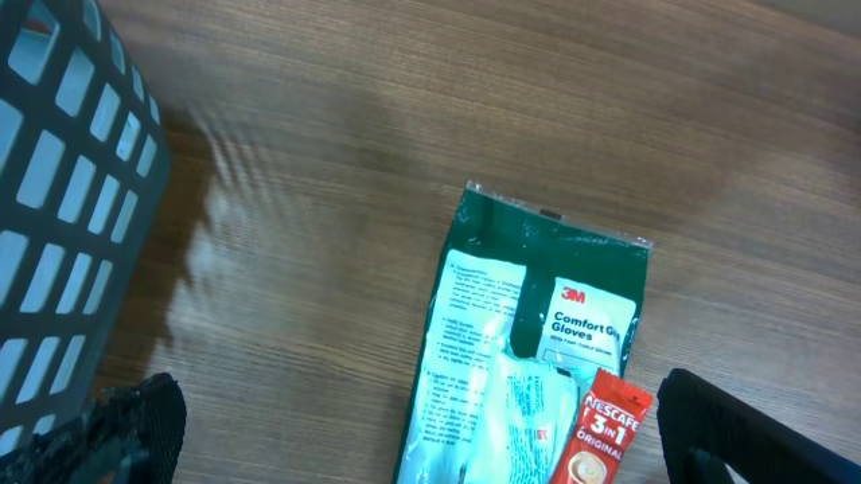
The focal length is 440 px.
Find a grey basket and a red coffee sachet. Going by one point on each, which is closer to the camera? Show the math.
Grey basket: at (67, 202), depth ~ 17.2 cm
Red coffee sachet: at (600, 430), depth ~ 22.9 cm
Compare the depths: 17.2 < 22.9
Answer: grey basket
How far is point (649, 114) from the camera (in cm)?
34.2
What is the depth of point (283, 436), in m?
0.26
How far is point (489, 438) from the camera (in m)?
0.23
